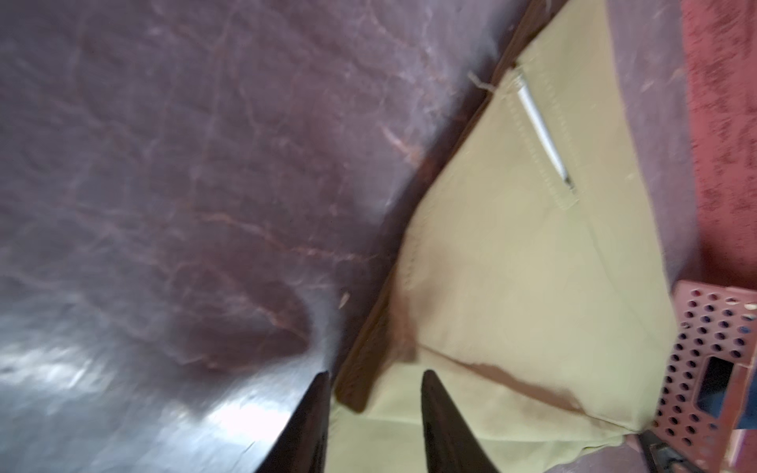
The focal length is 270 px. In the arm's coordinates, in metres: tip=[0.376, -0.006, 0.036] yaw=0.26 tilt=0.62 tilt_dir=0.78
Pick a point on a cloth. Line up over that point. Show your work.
Cloth: at (524, 302)
Spot straight below the gripper: (348, 352)
Error right in the image ~ 0.101 m
Error up in the image ~ 0.004 m
Image right, in the arm's axes = (cos(yaw), sin(yaw)) = (cos(0.26), sin(0.26)) = (0.966, 0.257)
Image up, in the arm's axes = (-sin(yaw), cos(yaw)) = (-0.257, 0.966)
Move = error right * image right + error up * image up = 0.101 * (0.966, 0.257) + 0.004 * (-0.257, 0.966) = (0.097, 0.030) m
Target = tip + move = (0.376, -0.006) + (0.097, 0.030) = (0.473, 0.024) m
Length of the move = sqrt(0.097**2 + 0.030**2) = 0.102 m
Lined up before the move (within 0.02 m)? 0.102 >= 0.02, so no
